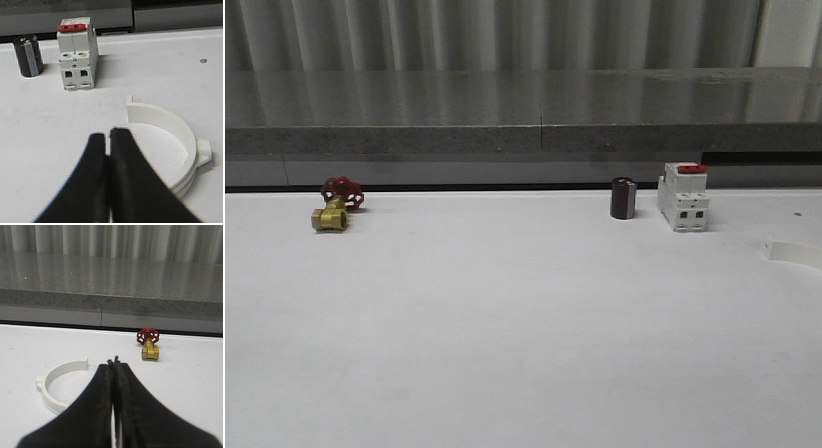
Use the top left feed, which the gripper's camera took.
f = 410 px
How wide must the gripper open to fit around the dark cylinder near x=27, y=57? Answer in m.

0.030 metres

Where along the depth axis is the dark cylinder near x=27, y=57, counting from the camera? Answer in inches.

19.5 inches

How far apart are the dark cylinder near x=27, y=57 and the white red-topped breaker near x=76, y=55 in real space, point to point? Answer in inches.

2.9 inches

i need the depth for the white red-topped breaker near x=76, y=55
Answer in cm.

45.4 centimetres

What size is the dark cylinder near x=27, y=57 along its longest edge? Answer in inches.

2.0 inches

